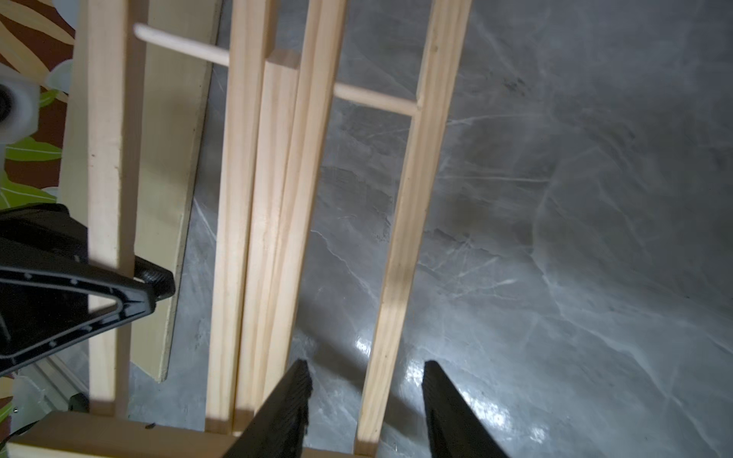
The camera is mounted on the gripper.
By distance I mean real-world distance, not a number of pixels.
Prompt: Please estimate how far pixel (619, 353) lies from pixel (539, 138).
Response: 0.126 meters

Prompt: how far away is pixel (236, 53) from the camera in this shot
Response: 0.102 meters

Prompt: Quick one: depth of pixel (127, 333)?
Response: 0.149 meters

